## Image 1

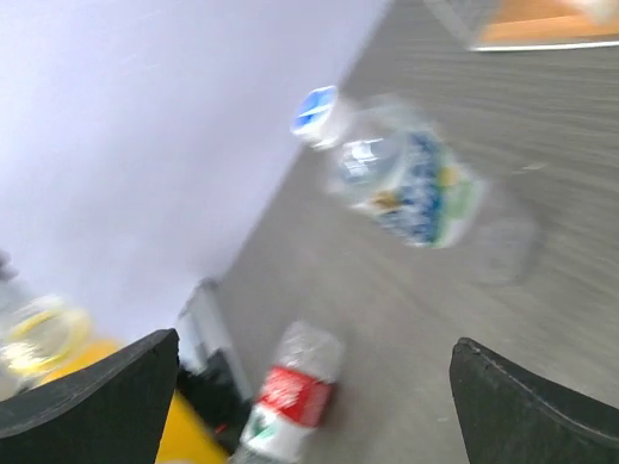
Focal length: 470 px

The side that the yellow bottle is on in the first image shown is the left.
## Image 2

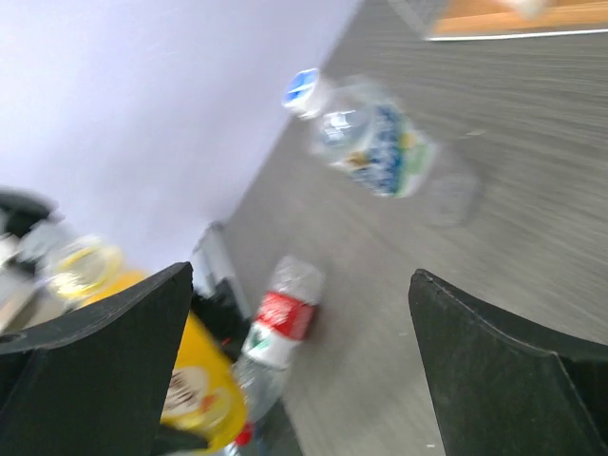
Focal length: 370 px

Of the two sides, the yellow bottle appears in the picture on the left.
